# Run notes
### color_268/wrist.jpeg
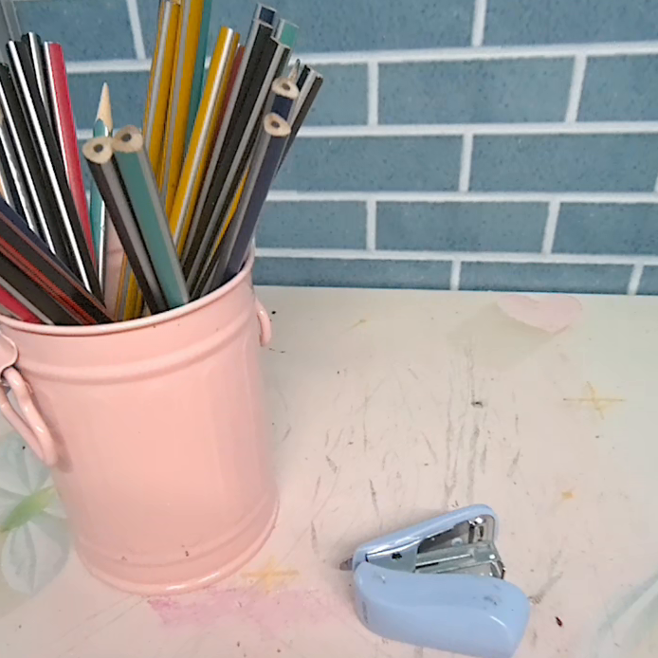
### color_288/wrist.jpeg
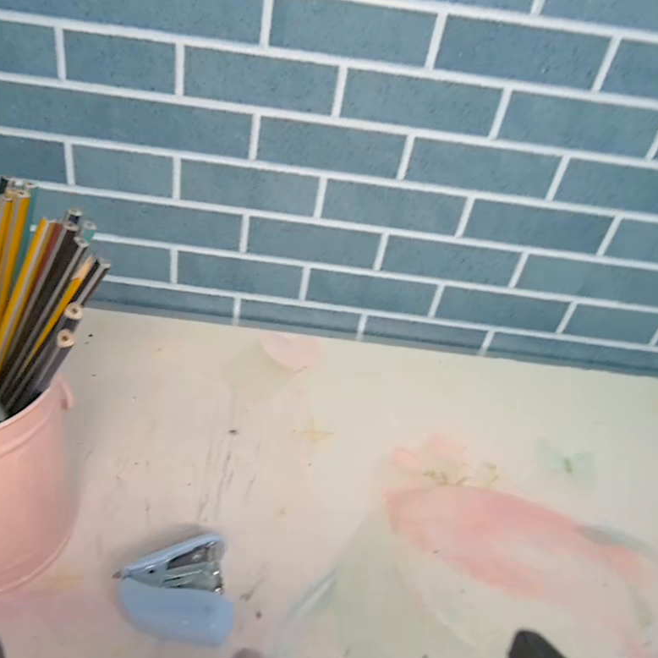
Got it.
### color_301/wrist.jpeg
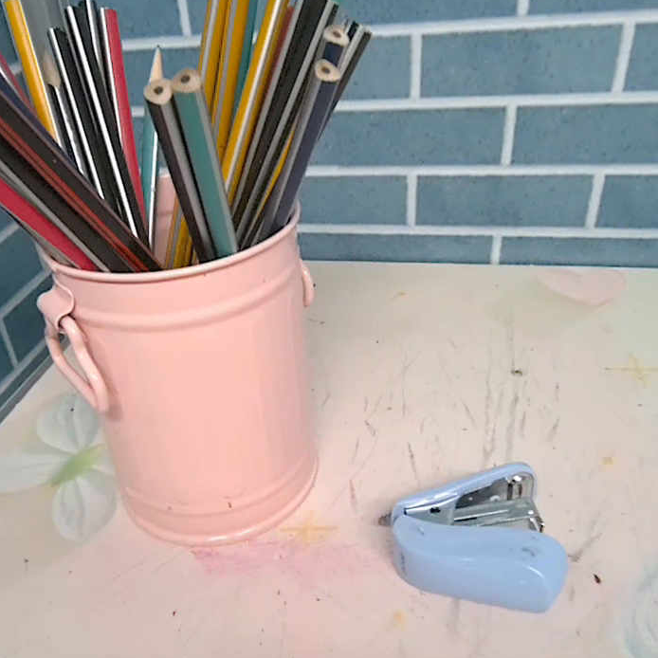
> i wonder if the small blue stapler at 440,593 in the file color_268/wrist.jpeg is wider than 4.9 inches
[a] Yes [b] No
[b] No
